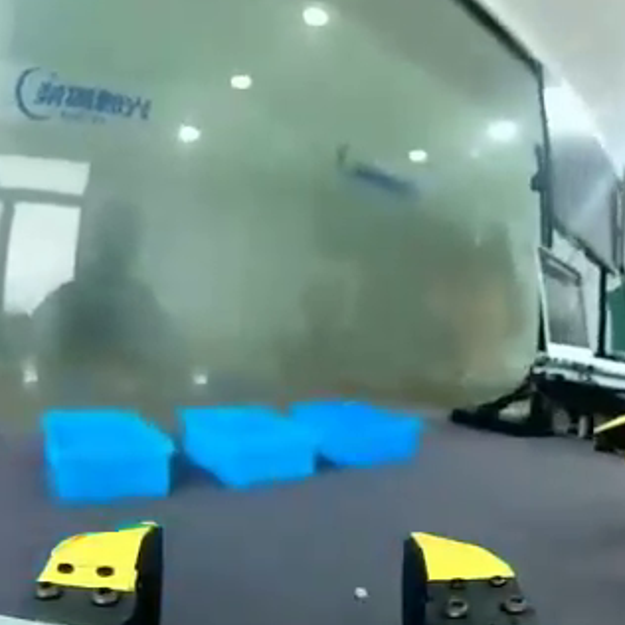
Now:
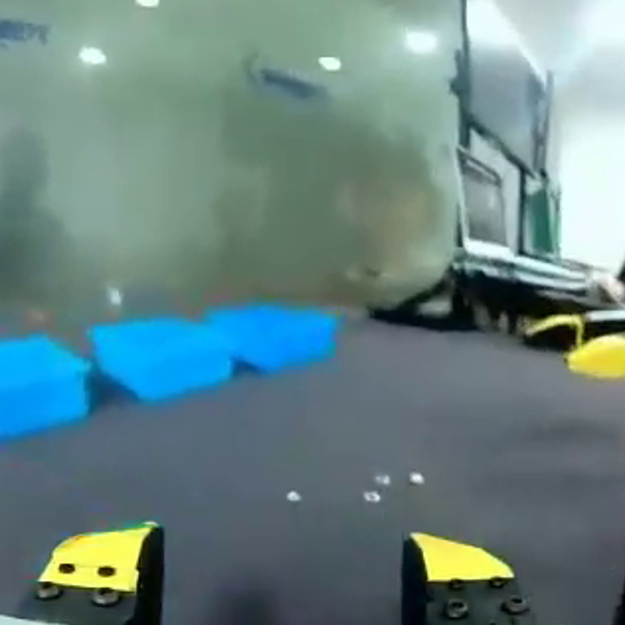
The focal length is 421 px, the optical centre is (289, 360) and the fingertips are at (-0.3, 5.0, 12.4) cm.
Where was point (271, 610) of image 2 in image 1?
out of view
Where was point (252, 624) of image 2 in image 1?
out of view
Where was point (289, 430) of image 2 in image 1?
[365, 527]
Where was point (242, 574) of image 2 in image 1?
out of view
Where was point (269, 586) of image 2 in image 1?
out of view
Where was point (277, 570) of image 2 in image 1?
out of view
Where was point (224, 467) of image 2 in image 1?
[298, 558]
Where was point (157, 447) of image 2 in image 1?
[235, 532]
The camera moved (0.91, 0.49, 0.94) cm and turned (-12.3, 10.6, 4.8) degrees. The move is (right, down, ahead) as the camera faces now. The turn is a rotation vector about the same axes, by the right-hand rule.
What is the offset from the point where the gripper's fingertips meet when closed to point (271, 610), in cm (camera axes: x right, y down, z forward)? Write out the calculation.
Match in image 1: out of view, so can't triangulate
Depth ~ 16.8 cm
Right of the camera ~ -0.8 cm
Down from the camera ~ 11.4 cm
Offset = (right, down, depth) - fingertips = (-0.8, 11.4, 16.8) - (-0.3, 5.0, 12.4) = (-0.5, 6.4, 4.4) cm
Between the fingers? no
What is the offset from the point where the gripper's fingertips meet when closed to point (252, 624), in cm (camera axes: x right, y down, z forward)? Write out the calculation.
Match in image 1: out of view, so can't triangulate
Depth ~ 16.0 cm
Right of the camera ~ -1.7 cm
Down from the camera ~ 11.7 cm
Offset = (right, down, depth) - fingertips = (-1.7, 11.7, 16.0) - (-0.3, 5.0, 12.4) = (-1.4, 6.7, 3.6) cm
Between the fingers? no
